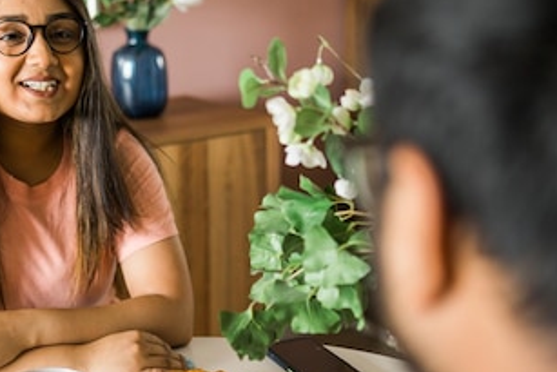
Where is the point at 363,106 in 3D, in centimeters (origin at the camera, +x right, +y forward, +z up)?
(9, 111, 9)

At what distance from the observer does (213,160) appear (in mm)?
2740

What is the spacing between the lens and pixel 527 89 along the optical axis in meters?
0.45

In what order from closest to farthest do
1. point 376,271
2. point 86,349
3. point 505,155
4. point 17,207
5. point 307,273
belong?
point 505,155, point 376,271, point 307,273, point 86,349, point 17,207

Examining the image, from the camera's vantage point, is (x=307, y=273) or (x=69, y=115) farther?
(x=69, y=115)

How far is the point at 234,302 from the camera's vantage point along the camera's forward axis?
291cm

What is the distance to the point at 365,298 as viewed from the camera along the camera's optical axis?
1.07 meters

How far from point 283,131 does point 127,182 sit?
71 centimetres

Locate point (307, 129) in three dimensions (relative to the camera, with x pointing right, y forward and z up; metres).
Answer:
(0.03, 1.15, 0.06)

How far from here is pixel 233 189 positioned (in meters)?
2.80

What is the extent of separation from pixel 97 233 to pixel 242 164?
1096 millimetres

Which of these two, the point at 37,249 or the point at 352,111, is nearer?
the point at 352,111

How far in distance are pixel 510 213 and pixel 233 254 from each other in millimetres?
2408

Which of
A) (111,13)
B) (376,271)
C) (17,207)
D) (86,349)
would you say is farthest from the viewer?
(111,13)

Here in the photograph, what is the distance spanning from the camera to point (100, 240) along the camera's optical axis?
174 cm

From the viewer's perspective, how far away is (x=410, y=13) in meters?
0.49

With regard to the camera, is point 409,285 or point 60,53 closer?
point 409,285

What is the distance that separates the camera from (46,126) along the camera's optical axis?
1806mm

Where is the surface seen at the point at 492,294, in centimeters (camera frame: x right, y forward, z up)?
(11, 51, -5)

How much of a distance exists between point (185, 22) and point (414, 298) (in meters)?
2.65

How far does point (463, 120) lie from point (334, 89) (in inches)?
126

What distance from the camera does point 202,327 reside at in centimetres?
282

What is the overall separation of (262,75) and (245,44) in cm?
12
